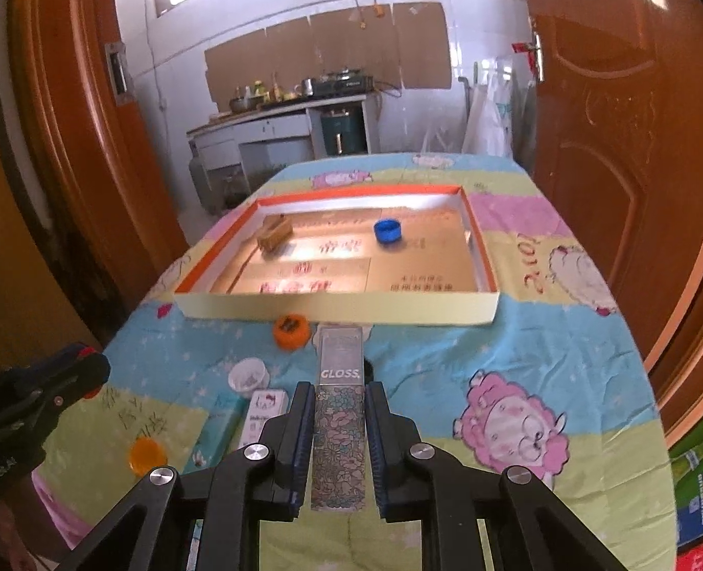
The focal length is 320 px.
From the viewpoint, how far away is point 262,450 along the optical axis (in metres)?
0.071

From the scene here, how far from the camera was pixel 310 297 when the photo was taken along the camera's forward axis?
0.828 ft

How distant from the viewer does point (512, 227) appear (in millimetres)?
362

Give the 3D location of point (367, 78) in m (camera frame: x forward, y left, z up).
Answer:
(1.499, -0.095, 1.167)

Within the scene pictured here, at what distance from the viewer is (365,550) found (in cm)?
12.1

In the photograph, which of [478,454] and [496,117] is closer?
[478,454]

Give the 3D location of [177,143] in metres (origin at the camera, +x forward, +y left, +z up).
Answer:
(2.335, 1.556, 1.319)

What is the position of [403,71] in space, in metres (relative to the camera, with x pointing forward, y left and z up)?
(1.756, -0.357, 1.456)

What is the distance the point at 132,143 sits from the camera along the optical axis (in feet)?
1.021

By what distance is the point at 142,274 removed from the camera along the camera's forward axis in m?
0.359

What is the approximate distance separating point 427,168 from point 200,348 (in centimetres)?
50.8

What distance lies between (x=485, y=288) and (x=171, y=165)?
10.076 ft

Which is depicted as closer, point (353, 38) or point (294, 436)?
point (294, 436)

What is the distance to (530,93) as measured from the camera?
1.268 meters

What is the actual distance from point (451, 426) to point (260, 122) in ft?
6.355

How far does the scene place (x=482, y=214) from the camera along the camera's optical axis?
0.394 meters

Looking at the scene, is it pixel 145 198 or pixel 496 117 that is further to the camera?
pixel 496 117

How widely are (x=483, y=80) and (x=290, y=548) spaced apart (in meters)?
2.379

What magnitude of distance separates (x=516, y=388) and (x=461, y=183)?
403 millimetres

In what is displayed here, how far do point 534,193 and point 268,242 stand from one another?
0.427 meters

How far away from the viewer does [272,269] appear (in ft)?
1.125

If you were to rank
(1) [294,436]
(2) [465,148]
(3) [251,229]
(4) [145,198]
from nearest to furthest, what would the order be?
(1) [294,436] → (4) [145,198] → (3) [251,229] → (2) [465,148]

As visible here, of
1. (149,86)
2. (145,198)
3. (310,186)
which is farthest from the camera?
(149,86)
